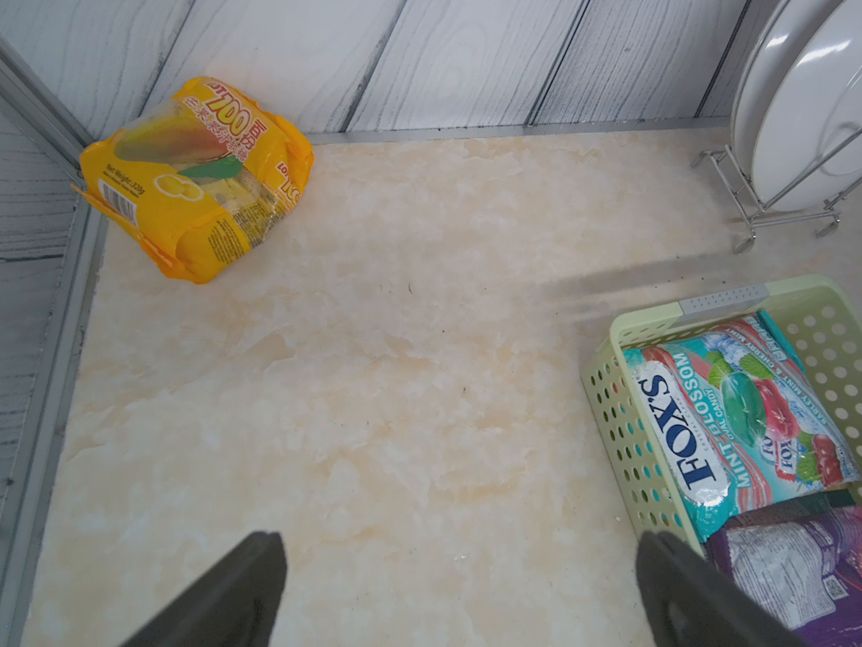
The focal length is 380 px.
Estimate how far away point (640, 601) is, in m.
0.291
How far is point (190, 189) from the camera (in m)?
0.323
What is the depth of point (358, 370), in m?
0.335
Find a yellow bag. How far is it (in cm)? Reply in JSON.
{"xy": [195, 177], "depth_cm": 33.0}
